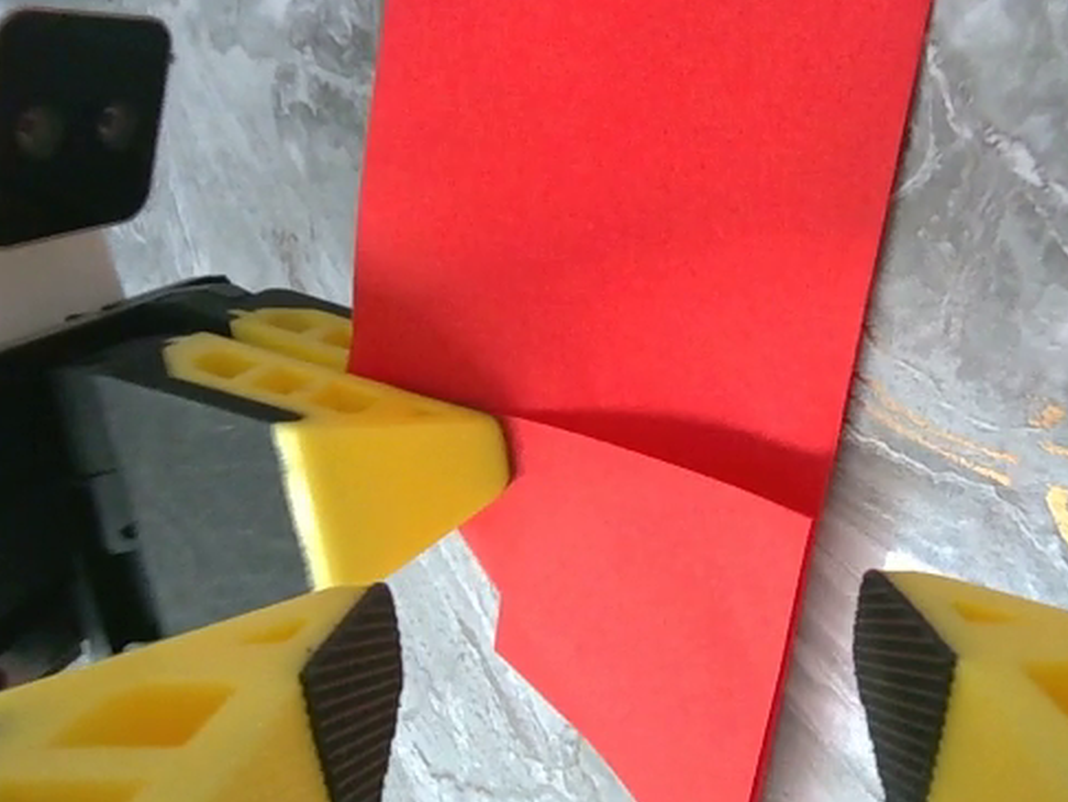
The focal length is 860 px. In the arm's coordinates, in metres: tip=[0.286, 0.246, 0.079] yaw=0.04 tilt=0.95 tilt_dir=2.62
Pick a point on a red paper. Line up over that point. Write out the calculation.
Red paper: at (644, 88)
Where the gripper would land: (942, 510)
Gap right in the image ≈ -0.044 m
Gap up in the image ≈ 0.073 m
Image right, in the arm's axes = (cos(yaw), sin(yaw)) = (cos(0.04), sin(0.04)) = (0.999, 0.040)
Image up, in the arm's axes = (-sin(yaw), cos(yaw)) = (-0.040, 0.999)
Move = gap right × image right + gap up × image up = -0.044 × (0.999, 0.040) + 0.073 × (-0.040, 0.999) = (-0.047, 0.071) m
Goal = tip + move = (0.286, 0.246) + (-0.047, 0.071) = (0.239, 0.317) m
Distance to move = √((-0.047)² + 0.071²) = 0.085 m
Already lined up (within 0.02 m)? 0.085 ≥ 0.02, so no
